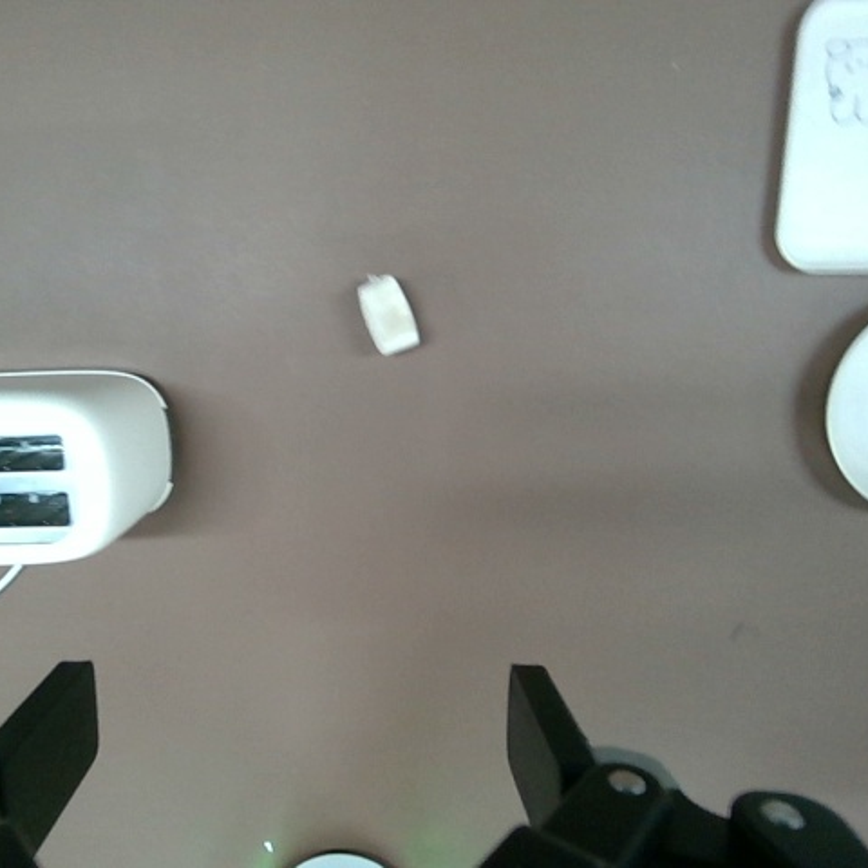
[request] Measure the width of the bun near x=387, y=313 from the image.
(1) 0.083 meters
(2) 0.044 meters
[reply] (2) 0.044 meters
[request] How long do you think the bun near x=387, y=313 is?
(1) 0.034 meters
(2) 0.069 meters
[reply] (2) 0.069 meters
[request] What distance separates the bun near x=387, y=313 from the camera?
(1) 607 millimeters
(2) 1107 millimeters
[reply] (1) 607 millimeters
